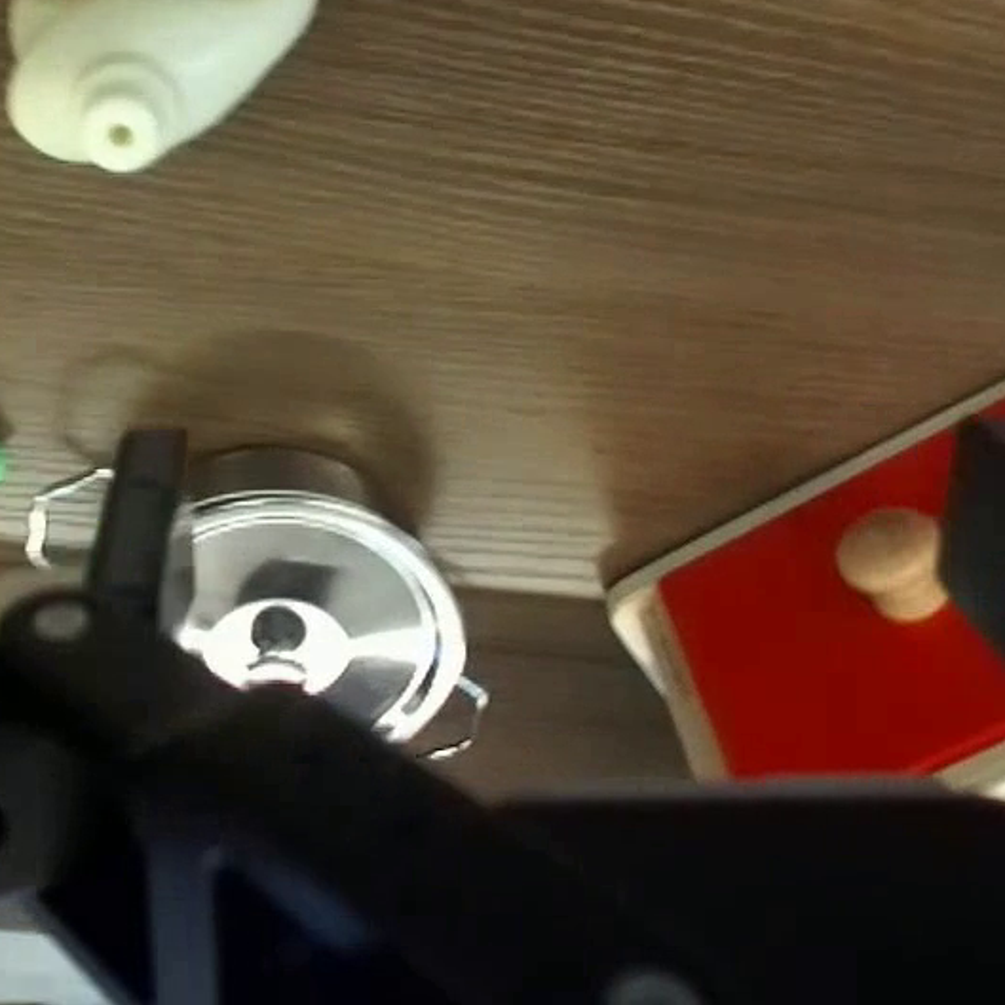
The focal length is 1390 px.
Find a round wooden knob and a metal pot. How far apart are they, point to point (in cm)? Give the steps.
Round wooden knob: pixel (893, 538), depth ≈ 33.7 cm
Metal pot: pixel (310, 605), depth ≈ 36.1 cm
Difference across the image ≈ 14.3 cm
Depth difference = 36.1 − 33.7 = 2.4 cm
Straight-line distance = √(difference across the image² + depth difference²) = √(14.3² + 2.4²) = 14.5 cm
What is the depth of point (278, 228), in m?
0.34
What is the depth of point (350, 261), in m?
0.35
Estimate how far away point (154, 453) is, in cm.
14.3
